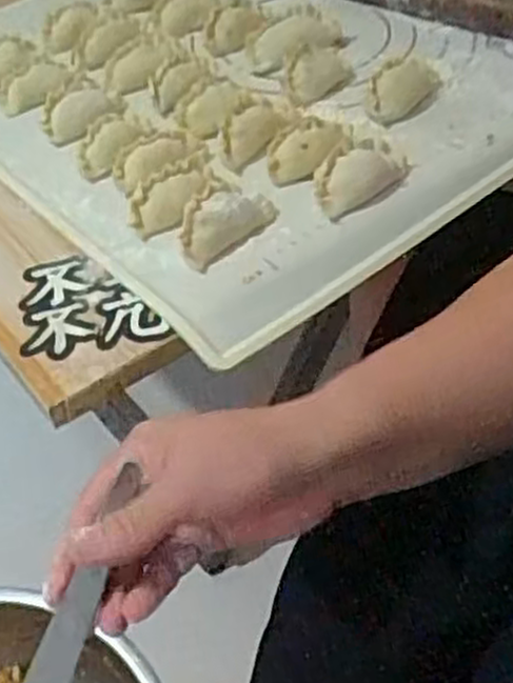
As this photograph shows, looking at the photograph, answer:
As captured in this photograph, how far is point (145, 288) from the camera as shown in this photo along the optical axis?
42.0 cm

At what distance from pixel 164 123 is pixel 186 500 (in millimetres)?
274

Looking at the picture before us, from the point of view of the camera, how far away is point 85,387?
1.268ft

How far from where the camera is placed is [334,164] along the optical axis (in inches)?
17.98

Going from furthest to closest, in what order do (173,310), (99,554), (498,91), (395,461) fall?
(498,91) > (173,310) > (395,461) > (99,554)

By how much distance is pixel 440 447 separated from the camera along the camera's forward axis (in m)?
0.375

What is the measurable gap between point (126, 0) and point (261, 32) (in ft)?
0.402

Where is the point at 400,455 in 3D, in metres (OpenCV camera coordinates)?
(0.064, 0.051, 0.370)

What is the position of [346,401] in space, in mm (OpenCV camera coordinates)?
(39, 27, 369)

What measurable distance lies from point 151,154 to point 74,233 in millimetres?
64

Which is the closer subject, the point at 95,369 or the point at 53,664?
the point at 53,664

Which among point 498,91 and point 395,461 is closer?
point 395,461

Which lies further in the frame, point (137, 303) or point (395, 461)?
point (137, 303)

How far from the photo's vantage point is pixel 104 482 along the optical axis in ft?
1.167

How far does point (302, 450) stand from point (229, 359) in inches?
2.72

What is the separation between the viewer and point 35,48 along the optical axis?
1.903ft

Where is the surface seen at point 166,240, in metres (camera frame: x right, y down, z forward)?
(-0.048, -0.054, 0.451)

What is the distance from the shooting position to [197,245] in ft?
1.409

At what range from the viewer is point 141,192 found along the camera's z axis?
1.481 feet

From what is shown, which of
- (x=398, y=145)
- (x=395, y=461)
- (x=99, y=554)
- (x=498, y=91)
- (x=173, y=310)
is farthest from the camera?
(x=498, y=91)

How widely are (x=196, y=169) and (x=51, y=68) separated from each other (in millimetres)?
160

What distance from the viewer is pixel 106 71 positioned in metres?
0.560

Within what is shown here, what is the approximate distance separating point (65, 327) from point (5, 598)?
17.9cm
